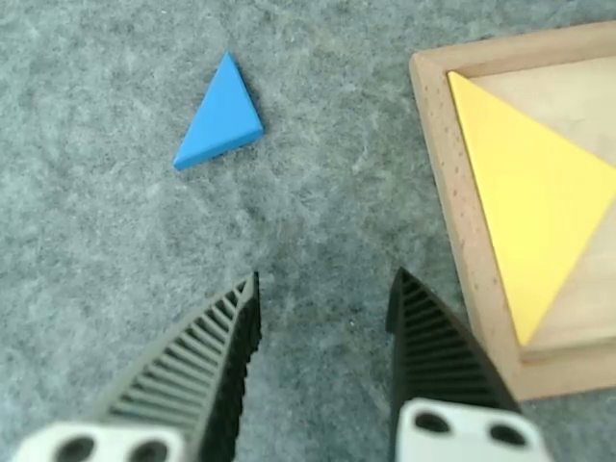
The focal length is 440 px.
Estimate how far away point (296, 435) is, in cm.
13.8
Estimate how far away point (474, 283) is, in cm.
13.5
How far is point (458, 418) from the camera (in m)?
0.072
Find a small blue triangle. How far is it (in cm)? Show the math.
Location: (219, 115)
Edge pixels: (198, 108), (258, 137)
Span in the image = sqrt((258 - 198)^2 + (137 - 108)^2) = 67 px
True span ≈ 2.4 cm
Distance = focal length * true span / span in the image = 440 * 2.4 / 67 = 15.8 cm
